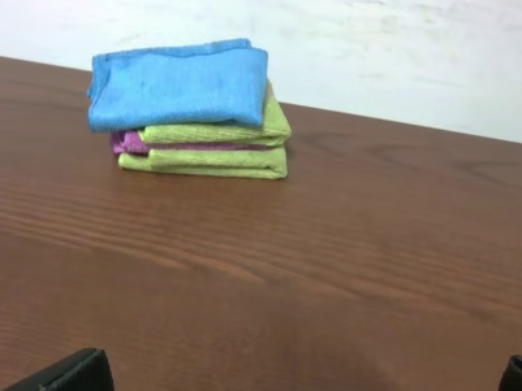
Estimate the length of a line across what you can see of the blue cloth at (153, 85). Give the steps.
True size ≈ 17.1 cm
Edge pixels: (90, 88), (265, 81)
Apparent size = sqrt((265 - 90)^2 + (88 - 81)^2) = 175 px
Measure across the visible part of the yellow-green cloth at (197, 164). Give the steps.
True size ≈ 16.2 cm
Edge pixels: (121, 167), (285, 162)
Apparent size = sqrt((285 - 121)^2 + (167 - 162)^2) = 164 px
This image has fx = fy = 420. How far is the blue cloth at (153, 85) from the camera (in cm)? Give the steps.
Depth = focal length * true size / apparent size = 420 * 17.1 / 175 = 41.0 cm
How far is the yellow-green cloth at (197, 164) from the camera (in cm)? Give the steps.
Depth = focal length * true size / apparent size = 420 * 16.2 / 164 = 41.5 cm
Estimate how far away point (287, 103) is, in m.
0.612
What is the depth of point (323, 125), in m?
0.567
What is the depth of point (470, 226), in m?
0.424
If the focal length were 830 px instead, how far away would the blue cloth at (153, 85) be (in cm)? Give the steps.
Depth = focal length * true size / apparent size = 830 * 17.1 / 175 = 81.1 cm
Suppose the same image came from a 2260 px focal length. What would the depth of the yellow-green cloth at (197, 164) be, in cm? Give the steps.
Depth = focal length * true size / apparent size = 2260 * 16.2 / 164 = 223.2 cm
